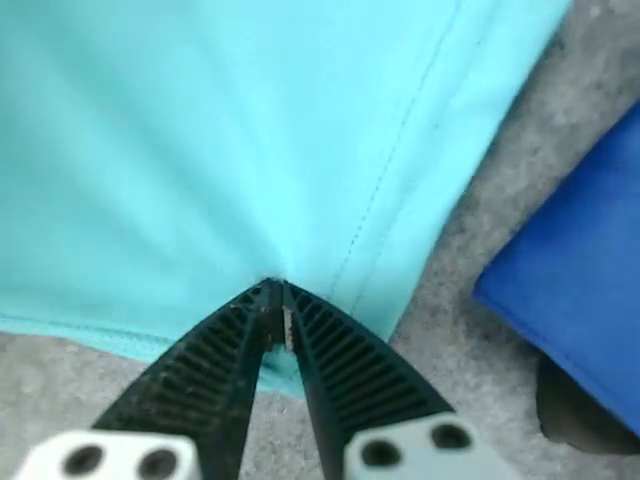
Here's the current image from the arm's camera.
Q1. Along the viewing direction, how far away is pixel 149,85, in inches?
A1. About 4.6 in.

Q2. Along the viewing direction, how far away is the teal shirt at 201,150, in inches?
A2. About 4.9 in.

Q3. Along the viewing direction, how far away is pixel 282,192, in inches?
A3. About 5.0 in.

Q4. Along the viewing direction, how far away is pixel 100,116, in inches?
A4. About 4.8 in.

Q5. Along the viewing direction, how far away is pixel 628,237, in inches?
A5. About 3.5 in.

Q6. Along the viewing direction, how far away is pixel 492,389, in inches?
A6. About 5.8 in.

